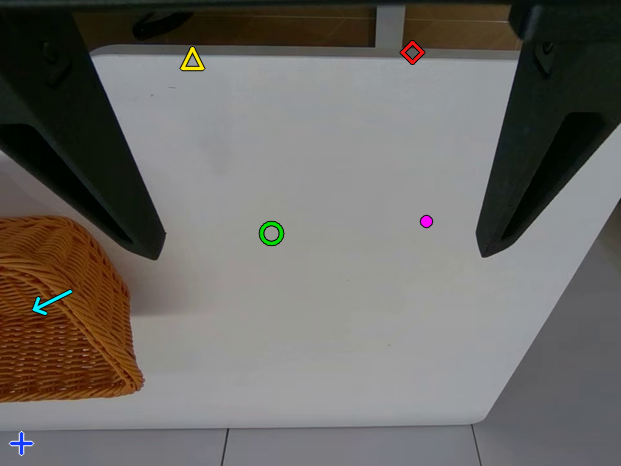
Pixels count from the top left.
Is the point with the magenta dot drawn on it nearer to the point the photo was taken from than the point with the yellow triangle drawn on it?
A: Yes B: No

B

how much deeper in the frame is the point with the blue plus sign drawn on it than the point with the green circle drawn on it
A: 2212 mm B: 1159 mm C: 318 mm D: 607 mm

C

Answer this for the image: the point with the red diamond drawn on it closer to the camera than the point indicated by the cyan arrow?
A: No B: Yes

B

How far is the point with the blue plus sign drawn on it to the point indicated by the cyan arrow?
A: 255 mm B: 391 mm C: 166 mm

B

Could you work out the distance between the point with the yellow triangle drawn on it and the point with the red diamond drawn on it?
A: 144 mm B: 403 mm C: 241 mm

A

